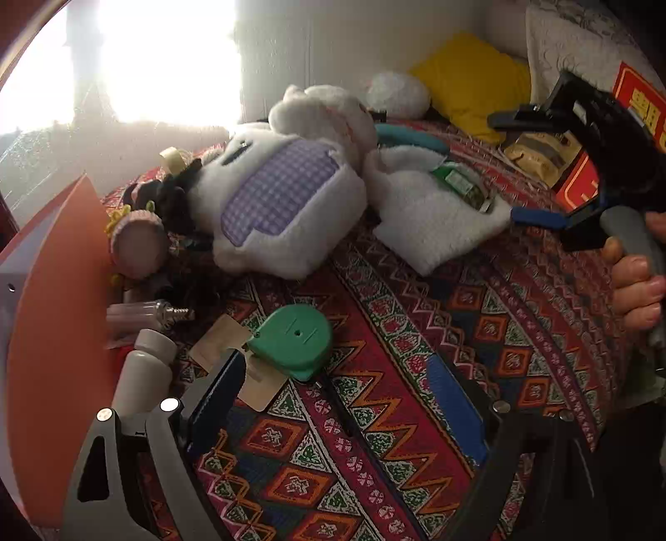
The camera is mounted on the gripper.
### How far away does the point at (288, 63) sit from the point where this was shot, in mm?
456 millimetres

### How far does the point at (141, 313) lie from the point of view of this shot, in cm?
17.7 centimetres

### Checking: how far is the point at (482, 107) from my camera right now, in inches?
18.6 inches

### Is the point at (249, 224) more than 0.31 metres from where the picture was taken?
no

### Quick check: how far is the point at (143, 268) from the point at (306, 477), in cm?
22.9 centimetres

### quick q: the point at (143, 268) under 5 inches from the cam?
no

